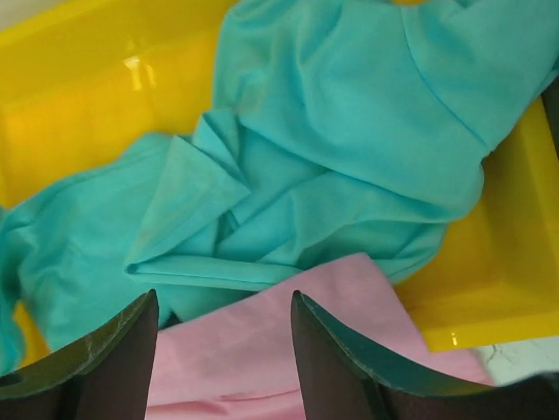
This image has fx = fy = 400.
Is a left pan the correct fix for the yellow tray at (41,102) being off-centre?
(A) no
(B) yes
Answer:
B
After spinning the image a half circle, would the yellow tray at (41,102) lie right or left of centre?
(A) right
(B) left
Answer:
A
